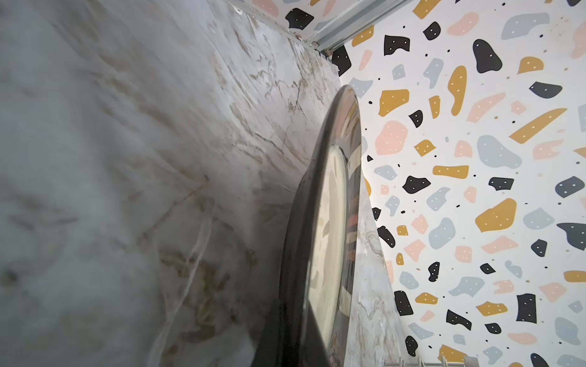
<question>How far is it from the spot at pixel <522, 289> over to the spot at pixel <165, 122>, in meters?</question>
<answer>roughly 0.559 m</answer>
<question>What depth does the camera see the spot at pixel <522, 289> at, in meters?</question>
<answer>roughly 0.364 m</answer>
<question>If I'm looking through this camera, how far away is the spot at pixel <156, 317>, in meters?</question>
<answer>roughly 0.096 m</answer>
<question>Which is closer: the spot at pixel <421, 292>, the spot at pixel <493, 143>?</question>
<answer>the spot at pixel <493, 143></answer>
<question>depth of the spot at pixel <139, 135>
Report lengths in meters.</question>
<answer>roughly 0.106 m</answer>
<question>i need the depth for the spot at pixel <71, 122>
Report lengths in meters.</question>
<answer>roughly 0.086 m</answer>
<question>What is the depth value of the spot at pixel <165, 122>, in meters?</question>
<answer>roughly 0.118 m</answer>
